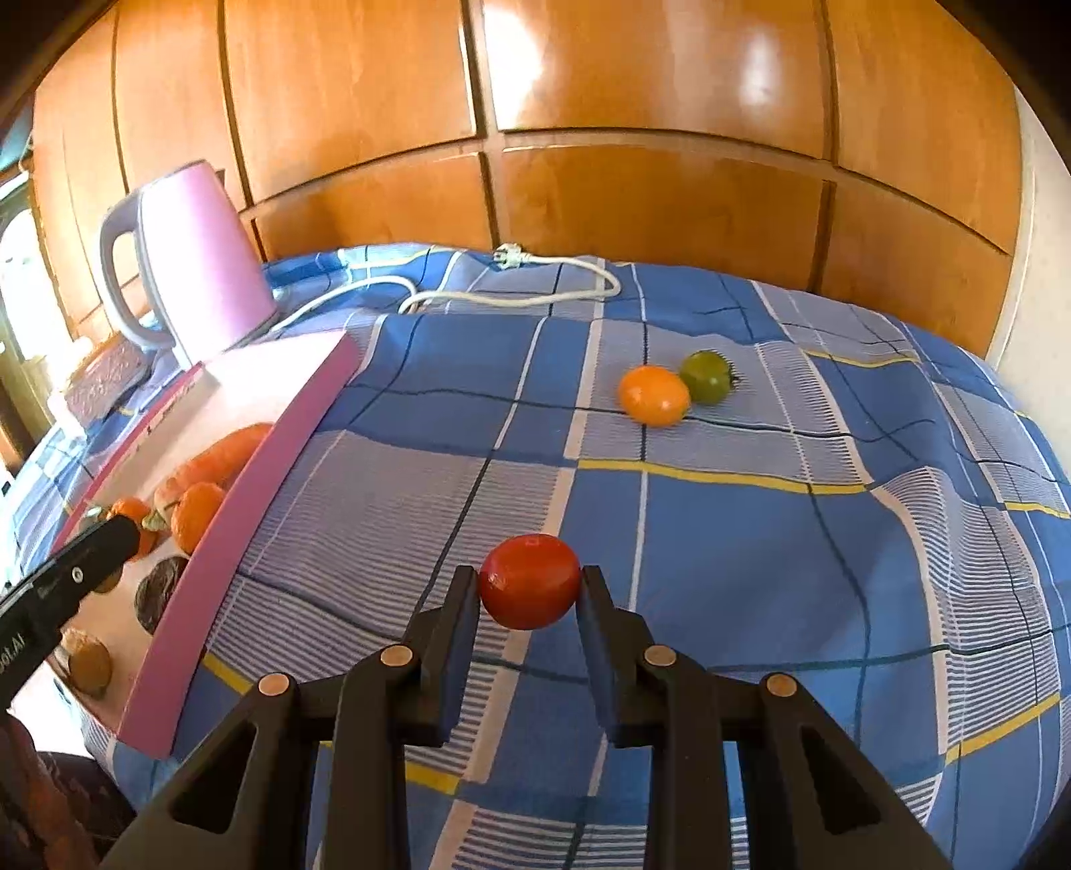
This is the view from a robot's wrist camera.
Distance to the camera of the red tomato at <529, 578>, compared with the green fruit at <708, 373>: closer.
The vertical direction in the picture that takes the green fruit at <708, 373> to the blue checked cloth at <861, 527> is down.
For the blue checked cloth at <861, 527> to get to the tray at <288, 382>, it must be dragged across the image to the left.
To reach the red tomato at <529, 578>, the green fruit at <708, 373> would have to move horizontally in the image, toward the left.
